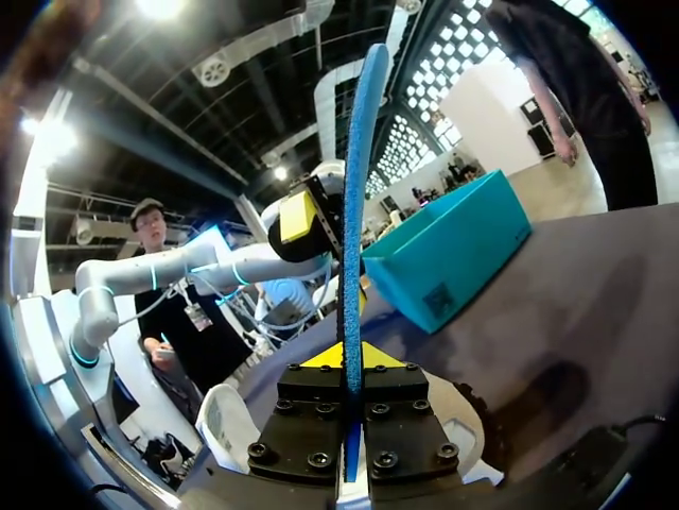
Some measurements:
Please determine how far apart the insole near (355, 191) and the spot at pixel (465, 420) are. In cm, please.
12.7 cm
closest to cam between the spot at pixel (238, 217) and the insole near (355, 191)?
the insole near (355, 191)
Is the spot at pixel (435, 105) set back farther from the camera than the spot at pixel (500, 274)? (Y/N)
Y
What's the range from the camera to the spot at pixel (338, 411) in cm?
6.5 cm
